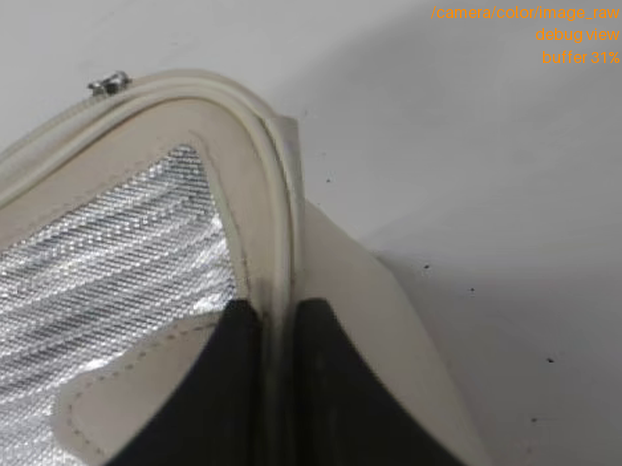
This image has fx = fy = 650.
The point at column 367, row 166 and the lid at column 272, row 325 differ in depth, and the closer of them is the lid at column 272, row 325.
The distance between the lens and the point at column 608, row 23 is 21 centimeters.
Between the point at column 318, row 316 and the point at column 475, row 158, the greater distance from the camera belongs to the point at column 475, row 158.
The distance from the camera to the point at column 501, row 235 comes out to 21 centimeters.
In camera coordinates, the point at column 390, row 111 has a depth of 24 centimeters.
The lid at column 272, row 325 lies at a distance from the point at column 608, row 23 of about 17 centimeters.
